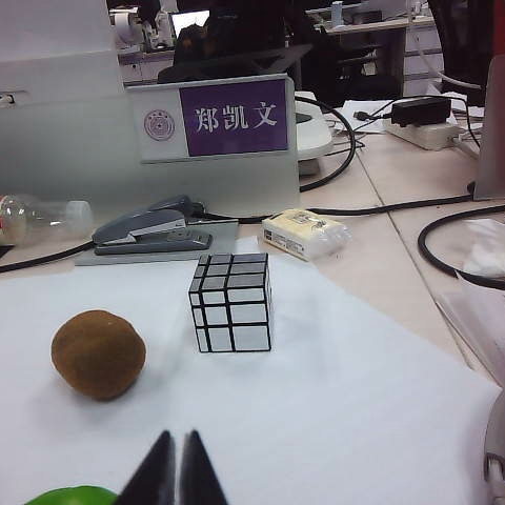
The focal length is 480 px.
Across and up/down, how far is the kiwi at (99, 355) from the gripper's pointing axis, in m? It's 0.080 metres left and 0.150 metres down.
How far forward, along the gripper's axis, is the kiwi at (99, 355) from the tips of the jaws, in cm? Roughly 17.9 centimetres ahead of the tips.
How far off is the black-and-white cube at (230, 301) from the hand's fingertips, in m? About 0.259 metres from the black-and-white cube at (230, 301).
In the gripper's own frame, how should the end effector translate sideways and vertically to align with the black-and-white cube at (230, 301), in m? You'd move 0.010 metres right and 0.135 metres down.
